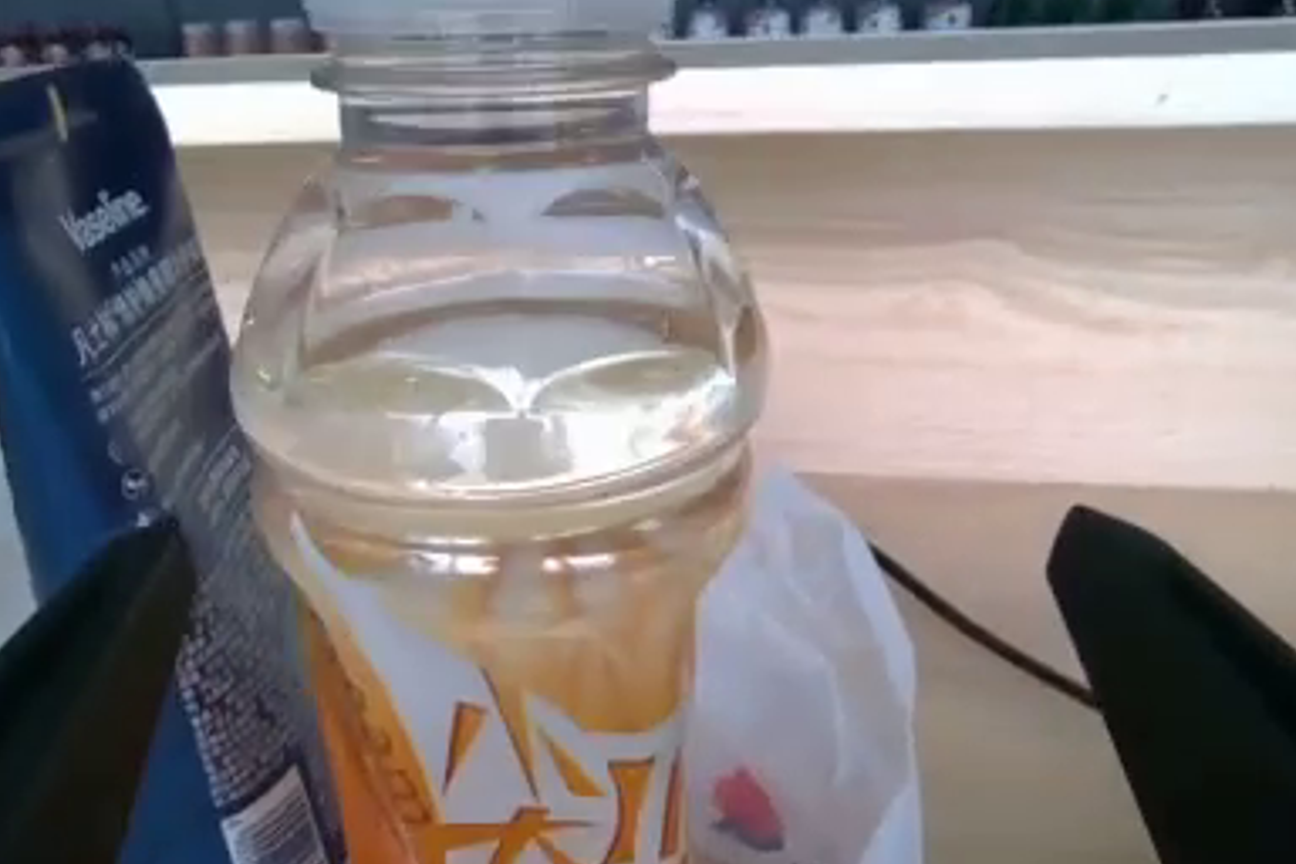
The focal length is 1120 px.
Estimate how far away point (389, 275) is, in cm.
11.3
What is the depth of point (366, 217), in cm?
11.5
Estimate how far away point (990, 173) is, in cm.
42.5
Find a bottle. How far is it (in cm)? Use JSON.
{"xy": [504, 352], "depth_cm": 11.1}
